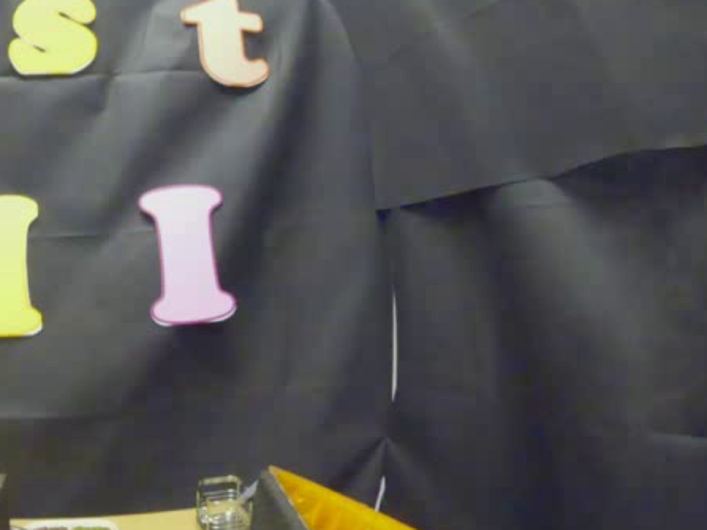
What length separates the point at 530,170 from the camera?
838 millimetres

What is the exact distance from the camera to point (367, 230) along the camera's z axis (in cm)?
113.9

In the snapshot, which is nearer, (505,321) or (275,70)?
(505,321)

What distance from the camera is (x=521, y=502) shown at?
794 mm

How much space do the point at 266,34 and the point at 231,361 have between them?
885 millimetres

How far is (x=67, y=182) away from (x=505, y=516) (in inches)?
44.32

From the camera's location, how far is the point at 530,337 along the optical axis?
0.84 m

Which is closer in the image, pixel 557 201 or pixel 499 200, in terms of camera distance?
pixel 557 201

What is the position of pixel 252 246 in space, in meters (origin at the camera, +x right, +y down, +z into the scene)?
(-0.206, -0.044, 1.028)

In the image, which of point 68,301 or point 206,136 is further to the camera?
point 206,136

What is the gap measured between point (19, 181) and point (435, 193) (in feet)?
2.76

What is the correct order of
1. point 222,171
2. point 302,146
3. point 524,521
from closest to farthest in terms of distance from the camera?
point 524,521
point 222,171
point 302,146

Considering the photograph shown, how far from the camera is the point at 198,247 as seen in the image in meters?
0.97

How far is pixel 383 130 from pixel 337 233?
29.2 cm

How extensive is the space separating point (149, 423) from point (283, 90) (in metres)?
0.86

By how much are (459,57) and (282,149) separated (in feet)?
1.50

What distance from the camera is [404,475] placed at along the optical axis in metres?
1.05

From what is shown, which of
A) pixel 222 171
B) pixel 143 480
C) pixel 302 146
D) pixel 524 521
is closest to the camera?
pixel 524 521

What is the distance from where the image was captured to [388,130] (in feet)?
3.71

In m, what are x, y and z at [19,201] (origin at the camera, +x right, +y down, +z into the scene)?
(-0.633, -0.150, 0.824)

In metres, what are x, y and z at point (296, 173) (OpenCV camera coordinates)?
(-0.117, -0.225, 1.102)

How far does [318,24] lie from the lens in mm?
1206

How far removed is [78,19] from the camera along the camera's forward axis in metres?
0.93
